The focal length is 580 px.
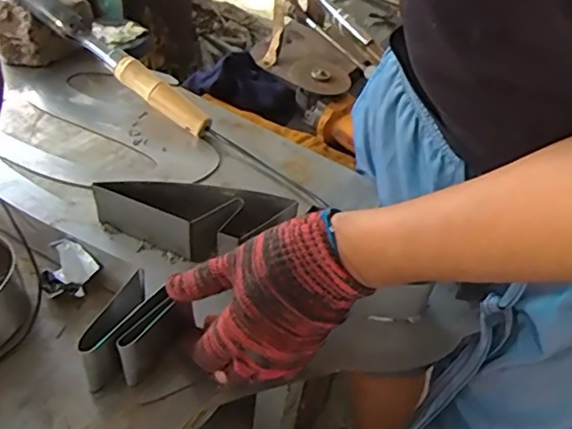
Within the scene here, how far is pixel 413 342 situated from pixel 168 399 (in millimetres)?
205

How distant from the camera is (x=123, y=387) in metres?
0.424

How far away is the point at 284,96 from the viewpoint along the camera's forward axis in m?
0.958

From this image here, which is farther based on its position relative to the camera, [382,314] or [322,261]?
[382,314]

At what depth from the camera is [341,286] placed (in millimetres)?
385

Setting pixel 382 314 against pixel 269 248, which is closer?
pixel 269 248

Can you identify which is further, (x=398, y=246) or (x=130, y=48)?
(x=130, y=48)

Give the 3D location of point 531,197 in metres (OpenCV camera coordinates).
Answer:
(0.126, -0.009, 0.301)

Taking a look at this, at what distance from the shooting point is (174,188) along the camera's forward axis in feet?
1.657

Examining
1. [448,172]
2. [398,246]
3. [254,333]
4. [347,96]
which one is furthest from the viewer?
[347,96]

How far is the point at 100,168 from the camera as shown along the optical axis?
1.931 feet

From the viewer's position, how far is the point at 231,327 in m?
0.386

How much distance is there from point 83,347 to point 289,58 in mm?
812

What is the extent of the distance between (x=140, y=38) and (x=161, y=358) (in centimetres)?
126.7

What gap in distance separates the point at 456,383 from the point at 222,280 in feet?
0.858

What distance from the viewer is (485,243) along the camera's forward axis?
314mm

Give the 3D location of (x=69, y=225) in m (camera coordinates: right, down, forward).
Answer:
(-0.199, 0.010, 0.525)

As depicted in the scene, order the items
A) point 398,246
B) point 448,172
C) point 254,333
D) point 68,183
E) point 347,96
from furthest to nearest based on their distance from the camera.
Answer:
point 347,96, point 68,183, point 448,172, point 254,333, point 398,246

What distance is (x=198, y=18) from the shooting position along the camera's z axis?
2190 millimetres

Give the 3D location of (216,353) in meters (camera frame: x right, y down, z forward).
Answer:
(-0.048, 0.097, 0.401)

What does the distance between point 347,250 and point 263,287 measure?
0.197ft

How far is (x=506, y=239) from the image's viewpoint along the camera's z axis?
12.04 inches

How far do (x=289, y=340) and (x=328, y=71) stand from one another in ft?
1.939
